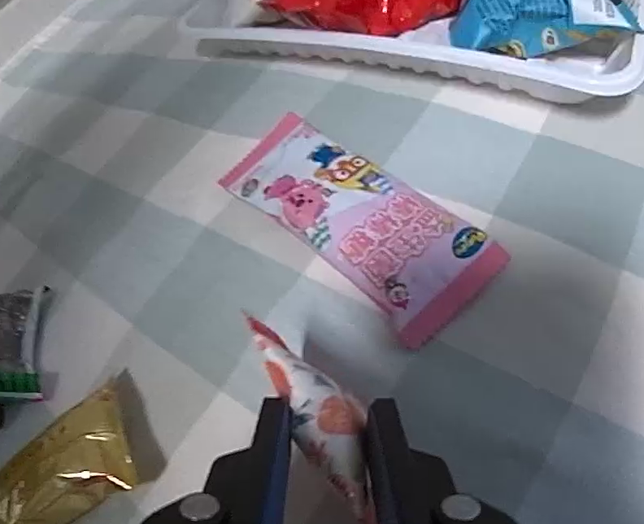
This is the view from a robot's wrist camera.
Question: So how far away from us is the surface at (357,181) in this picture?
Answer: 191 mm

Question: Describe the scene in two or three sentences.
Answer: A gripper with dark jaws is over a table covered with a grey-and-white checked cloth, holding a white packet with a red-orange pattern. A pink packet with cartoon characters lies in the middle, with a gold packet and a partly visible dark and green one on the left. At the top, a white tray holds a red packet and a blue one.

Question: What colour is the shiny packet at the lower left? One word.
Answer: Gold

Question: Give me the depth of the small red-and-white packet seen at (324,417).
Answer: 114 mm

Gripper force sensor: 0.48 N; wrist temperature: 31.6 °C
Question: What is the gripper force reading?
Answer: 0.48 N

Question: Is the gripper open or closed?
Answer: The gripper is closed on a patterned packet.

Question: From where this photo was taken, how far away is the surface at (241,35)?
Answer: 261 mm

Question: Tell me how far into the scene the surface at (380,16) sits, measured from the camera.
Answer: 252 mm

